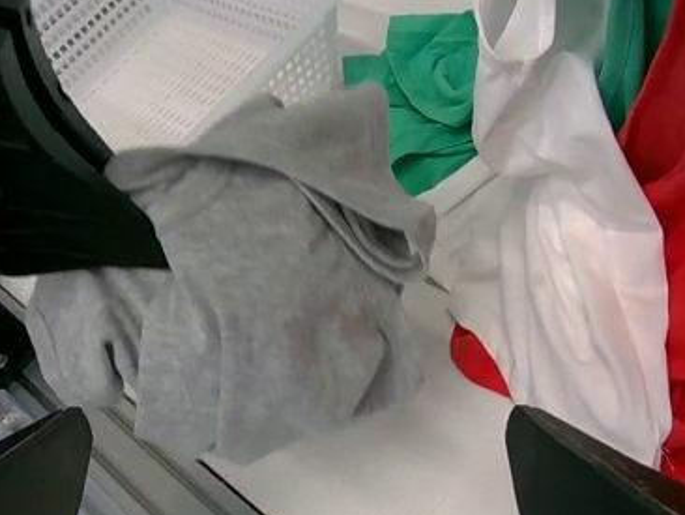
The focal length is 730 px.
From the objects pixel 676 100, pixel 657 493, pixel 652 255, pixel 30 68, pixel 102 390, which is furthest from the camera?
pixel 652 255

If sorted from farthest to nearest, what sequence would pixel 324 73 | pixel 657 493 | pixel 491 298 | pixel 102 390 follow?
pixel 324 73 > pixel 491 298 > pixel 102 390 > pixel 657 493

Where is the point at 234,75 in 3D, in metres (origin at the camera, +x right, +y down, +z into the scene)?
(-0.108, -0.179, 0.745)

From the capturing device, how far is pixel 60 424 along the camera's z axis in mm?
130

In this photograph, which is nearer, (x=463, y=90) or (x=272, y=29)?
(x=463, y=90)

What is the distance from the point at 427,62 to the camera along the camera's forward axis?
65.5cm

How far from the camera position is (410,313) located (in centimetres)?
53.2

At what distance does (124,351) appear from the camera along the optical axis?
32.3 cm

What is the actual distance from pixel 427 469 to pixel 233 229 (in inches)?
9.04

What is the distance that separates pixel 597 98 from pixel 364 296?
161 mm

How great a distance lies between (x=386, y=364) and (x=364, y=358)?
0.089 ft

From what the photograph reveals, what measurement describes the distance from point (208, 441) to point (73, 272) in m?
0.10

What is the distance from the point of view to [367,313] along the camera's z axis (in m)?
0.35

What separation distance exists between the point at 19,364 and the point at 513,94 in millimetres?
456

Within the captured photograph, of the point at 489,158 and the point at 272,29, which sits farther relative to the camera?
the point at 272,29

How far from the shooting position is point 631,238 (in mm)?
415

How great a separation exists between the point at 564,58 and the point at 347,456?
0.27m

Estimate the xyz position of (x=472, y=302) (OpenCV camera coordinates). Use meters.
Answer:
(0.087, 0.031, 0.495)

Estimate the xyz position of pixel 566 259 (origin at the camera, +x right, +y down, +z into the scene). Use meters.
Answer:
(0.128, 0.002, 0.430)

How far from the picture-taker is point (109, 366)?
32.7 cm

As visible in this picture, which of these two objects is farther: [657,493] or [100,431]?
[100,431]

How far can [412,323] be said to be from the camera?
20.75 inches

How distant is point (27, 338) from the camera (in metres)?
0.61
